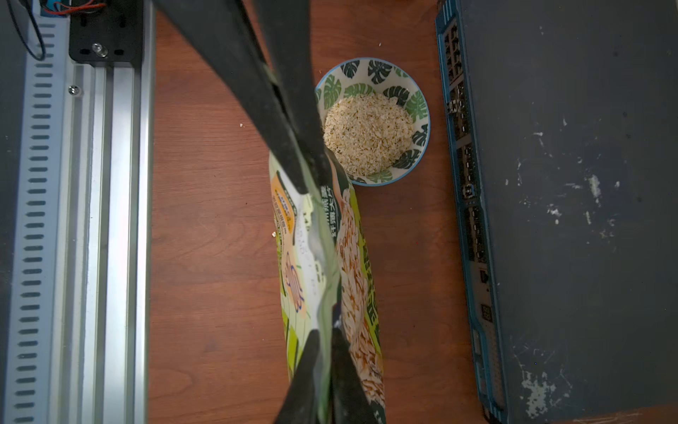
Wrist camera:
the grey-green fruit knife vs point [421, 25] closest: grey-green fruit knife not found
